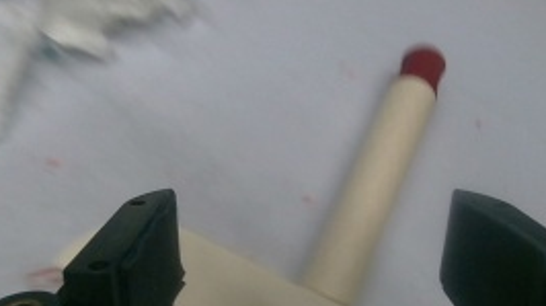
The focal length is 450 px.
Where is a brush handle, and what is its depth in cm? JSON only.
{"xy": [333, 278], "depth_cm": 16.6}
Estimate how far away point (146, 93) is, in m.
0.19
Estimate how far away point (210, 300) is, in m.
0.15
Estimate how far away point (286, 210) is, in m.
0.18
